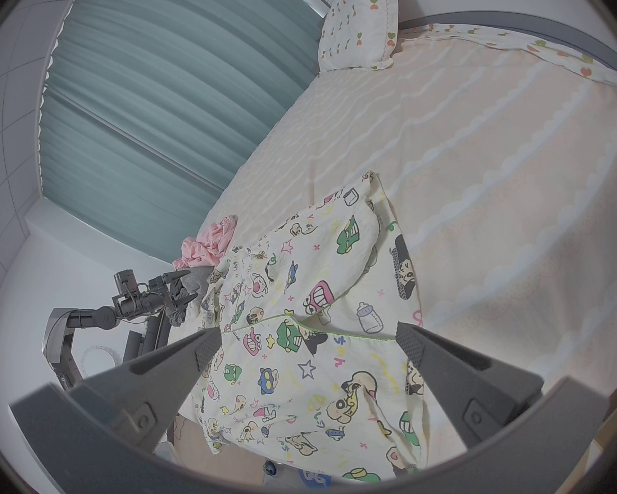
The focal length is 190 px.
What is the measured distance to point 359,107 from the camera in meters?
0.36

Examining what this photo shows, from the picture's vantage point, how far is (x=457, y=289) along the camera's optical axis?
13.1 centimetres

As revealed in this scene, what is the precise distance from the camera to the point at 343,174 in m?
0.30

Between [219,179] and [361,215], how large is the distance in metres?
1.79

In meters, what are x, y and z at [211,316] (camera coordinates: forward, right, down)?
(0.488, -0.283, 0.206)

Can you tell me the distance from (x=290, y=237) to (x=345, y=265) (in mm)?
140

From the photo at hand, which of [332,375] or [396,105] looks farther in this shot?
[396,105]

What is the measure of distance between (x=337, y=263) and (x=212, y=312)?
420 millimetres

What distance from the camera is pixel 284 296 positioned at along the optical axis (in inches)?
10.54

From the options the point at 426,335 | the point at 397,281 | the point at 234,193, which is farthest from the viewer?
the point at 234,193

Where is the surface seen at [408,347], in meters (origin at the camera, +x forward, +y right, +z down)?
(0.082, 0.051, 0.051)

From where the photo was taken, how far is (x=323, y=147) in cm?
40.4

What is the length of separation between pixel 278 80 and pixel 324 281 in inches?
61.29

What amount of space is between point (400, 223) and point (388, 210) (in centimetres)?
2.6

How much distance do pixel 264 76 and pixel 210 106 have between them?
48.6cm

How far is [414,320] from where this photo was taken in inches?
5.83

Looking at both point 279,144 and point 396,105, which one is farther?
point 279,144

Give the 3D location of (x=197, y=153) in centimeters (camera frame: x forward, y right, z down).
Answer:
(137.8, -98.8, -82.0)

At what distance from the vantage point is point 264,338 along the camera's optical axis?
0.28m

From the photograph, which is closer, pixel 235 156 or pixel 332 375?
pixel 332 375

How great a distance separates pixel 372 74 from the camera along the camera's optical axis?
0.39 meters

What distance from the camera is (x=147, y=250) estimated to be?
6.783 ft

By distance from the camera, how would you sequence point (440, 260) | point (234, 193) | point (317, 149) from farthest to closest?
point (234, 193) > point (317, 149) > point (440, 260)
